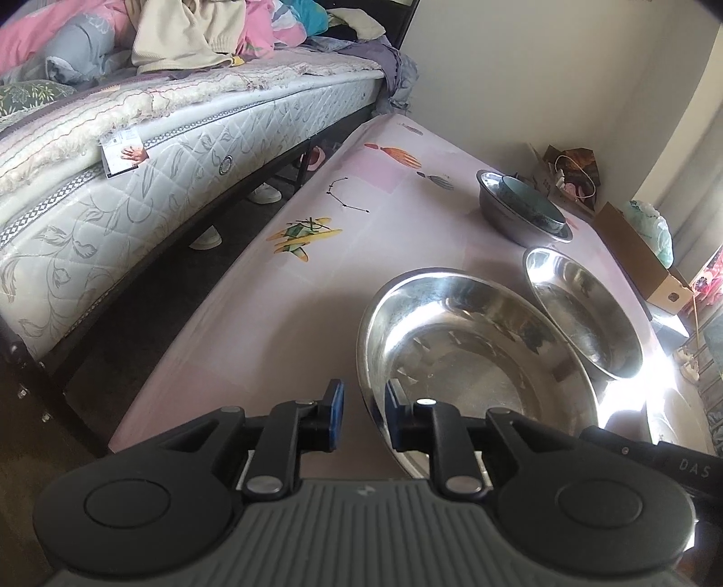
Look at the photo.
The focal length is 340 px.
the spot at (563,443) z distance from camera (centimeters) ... 7.0
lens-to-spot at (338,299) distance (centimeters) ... 25.0
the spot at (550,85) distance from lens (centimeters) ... 137.3
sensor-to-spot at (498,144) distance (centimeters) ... 170.8
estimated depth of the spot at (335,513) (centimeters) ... 5.3
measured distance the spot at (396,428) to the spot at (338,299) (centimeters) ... 15.8
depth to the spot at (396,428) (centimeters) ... 10.2
